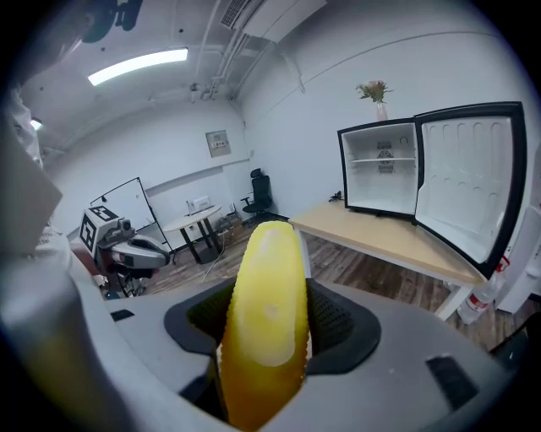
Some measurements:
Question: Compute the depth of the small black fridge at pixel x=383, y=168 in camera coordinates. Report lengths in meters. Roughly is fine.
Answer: 0.61

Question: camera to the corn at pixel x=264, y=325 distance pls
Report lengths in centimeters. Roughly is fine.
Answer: 7

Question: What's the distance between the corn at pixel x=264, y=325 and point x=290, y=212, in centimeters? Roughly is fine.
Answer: 245

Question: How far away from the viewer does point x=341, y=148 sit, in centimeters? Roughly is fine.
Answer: 61

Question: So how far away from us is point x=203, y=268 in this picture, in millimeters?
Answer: 1715

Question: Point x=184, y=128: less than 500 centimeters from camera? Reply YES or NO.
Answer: YES

